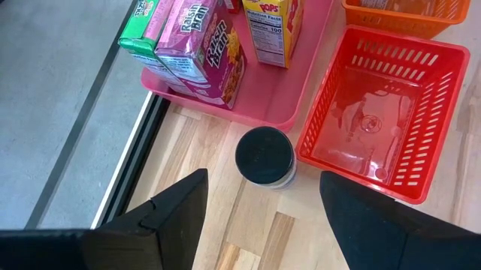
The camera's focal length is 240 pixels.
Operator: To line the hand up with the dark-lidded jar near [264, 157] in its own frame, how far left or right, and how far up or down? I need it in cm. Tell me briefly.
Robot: Move the gripper 0.6 cm right and 2.1 cm down.
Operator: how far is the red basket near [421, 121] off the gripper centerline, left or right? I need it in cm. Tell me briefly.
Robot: Around 17.2 cm right.
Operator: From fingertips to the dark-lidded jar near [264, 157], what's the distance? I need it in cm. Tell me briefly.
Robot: I'd put it at 7.4 cm.
